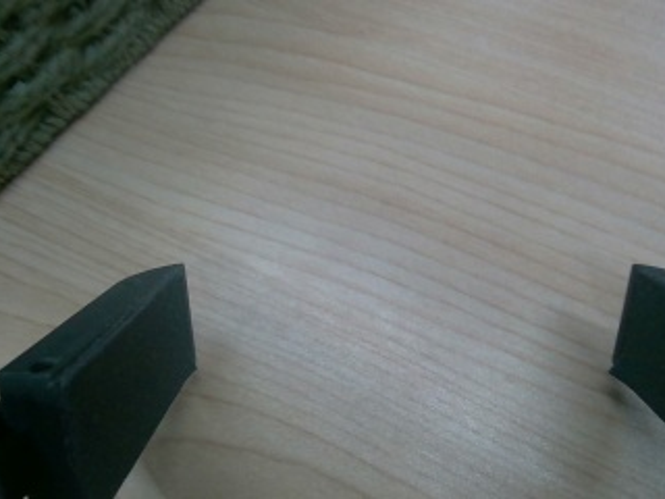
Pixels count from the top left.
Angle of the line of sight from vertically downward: 28°
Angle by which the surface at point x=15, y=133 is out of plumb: 1°
